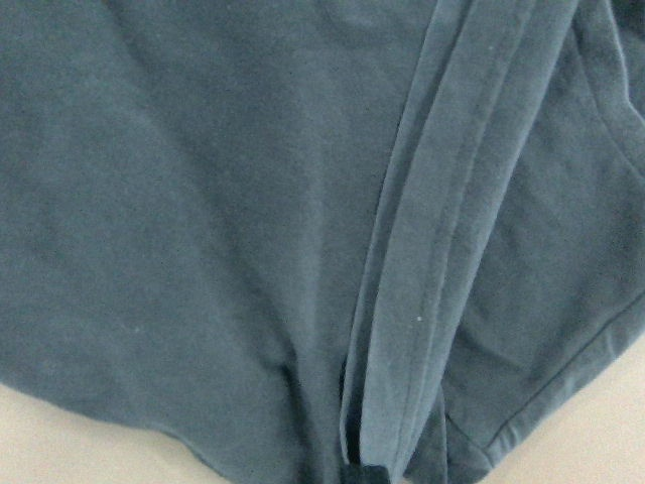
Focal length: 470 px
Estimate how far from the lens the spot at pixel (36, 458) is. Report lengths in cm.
approx. 16.4 centimeters
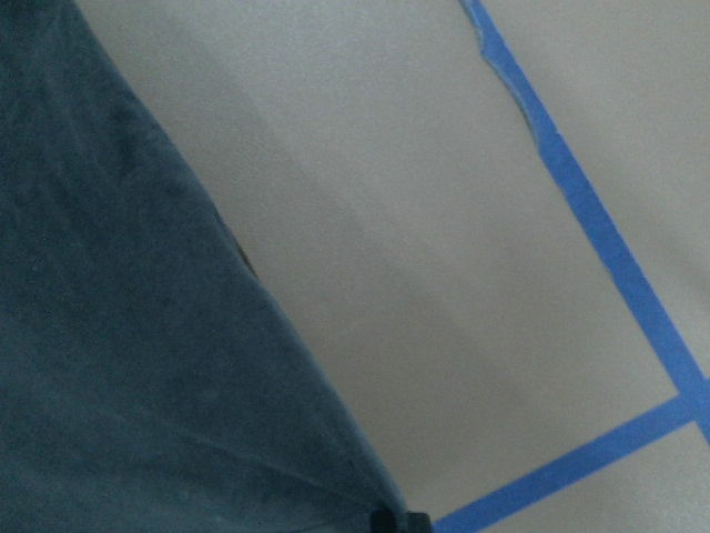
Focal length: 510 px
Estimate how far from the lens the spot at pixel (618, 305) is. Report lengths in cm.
approx. 17.9 centimeters
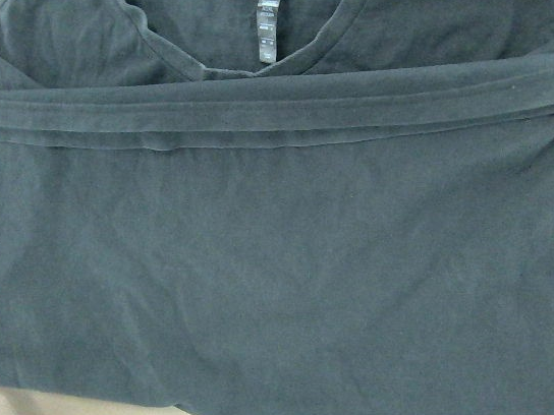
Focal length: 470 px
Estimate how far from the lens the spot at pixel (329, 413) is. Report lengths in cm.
approx. 37.2 centimeters
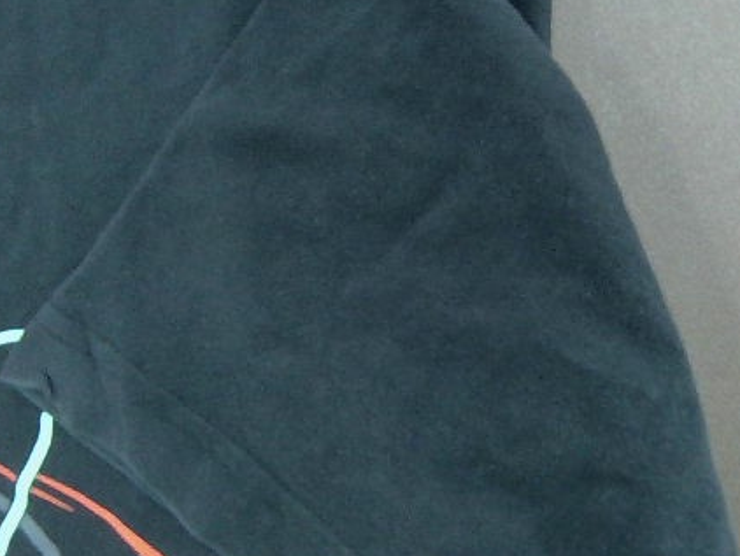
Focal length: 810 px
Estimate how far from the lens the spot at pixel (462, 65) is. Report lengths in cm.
approx. 18.6 centimeters
